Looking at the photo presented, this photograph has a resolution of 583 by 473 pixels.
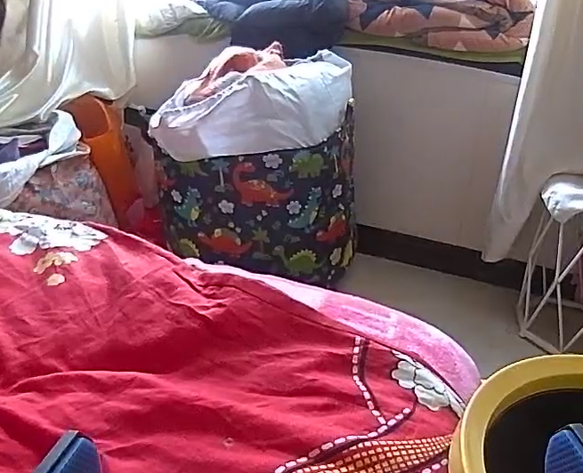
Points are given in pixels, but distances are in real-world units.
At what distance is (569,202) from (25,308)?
1129 mm

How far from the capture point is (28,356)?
0.360 m

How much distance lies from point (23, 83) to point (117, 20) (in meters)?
0.360

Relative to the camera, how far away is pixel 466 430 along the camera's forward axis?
301 mm

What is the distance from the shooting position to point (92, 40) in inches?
65.20

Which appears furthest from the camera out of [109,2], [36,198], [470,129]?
[109,2]

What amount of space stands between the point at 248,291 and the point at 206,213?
36.34 inches

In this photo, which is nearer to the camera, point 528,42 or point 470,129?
point 528,42

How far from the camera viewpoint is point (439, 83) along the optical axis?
1452 millimetres

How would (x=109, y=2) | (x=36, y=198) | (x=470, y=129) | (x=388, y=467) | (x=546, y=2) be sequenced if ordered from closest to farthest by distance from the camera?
(x=388, y=467) < (x=546, y=2) < (x=36, y=198) < (x=470, y=129) < (x=109, y=2)

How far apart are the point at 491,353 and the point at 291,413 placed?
106.9cm

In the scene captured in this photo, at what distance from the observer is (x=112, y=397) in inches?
13.42

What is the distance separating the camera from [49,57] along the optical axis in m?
1.578

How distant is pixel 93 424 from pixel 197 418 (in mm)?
68

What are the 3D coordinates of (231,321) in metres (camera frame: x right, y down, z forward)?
(-0.046, 0.065, 0.418)

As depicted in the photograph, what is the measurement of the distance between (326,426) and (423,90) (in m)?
1.307

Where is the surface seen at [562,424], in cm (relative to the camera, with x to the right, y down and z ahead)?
(21.2, 14.4, 37.4)

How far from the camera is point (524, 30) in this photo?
1.324m

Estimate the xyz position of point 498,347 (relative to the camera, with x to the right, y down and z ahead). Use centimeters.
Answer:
(52.7, 27.5, 130.4)

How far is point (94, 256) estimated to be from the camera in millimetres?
488

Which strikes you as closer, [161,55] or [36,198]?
[36,198]

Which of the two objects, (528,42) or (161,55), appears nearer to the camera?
(528,42)

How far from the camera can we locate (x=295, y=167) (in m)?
1.248
